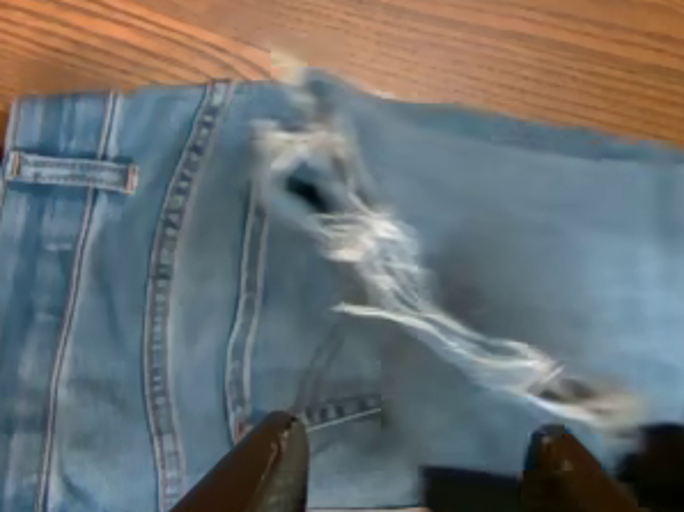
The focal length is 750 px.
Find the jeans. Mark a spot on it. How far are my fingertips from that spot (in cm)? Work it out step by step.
Where the fingertips would meet: pixel (412, 451), depth ~ 9.5 cm
Jeans: pixel (409, 269), depth ~ 38.8 cm
Ahead = object depth - fingertip depth = 38.8 - 9.5 = 29.3 cm
Right of the fingertips ~ -0.5 cm
Down from the fingertips ~ 0.9 cm
Straight-line distance = sqrt(ahead**2 + right**2 + down**2) = sqrt(29.3**2 + (-0.5)**2 + 0.9**2) = 29.3 cm
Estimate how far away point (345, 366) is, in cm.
36.8
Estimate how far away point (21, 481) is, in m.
0.32
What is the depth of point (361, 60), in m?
0.40
